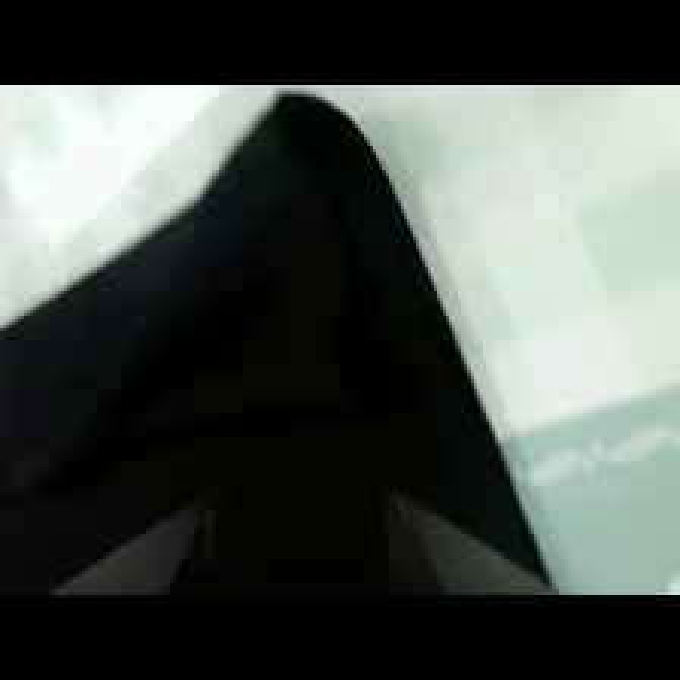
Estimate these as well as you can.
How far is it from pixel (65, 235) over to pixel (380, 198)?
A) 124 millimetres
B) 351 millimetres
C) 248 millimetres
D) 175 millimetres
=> C
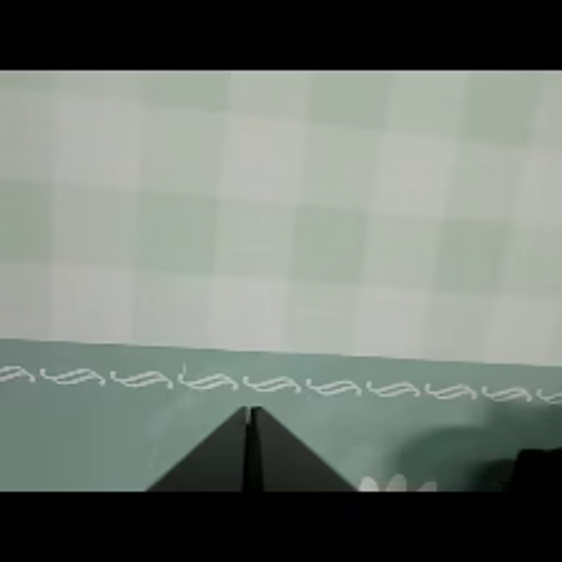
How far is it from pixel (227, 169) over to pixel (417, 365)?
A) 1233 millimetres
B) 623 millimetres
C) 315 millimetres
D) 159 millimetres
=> D
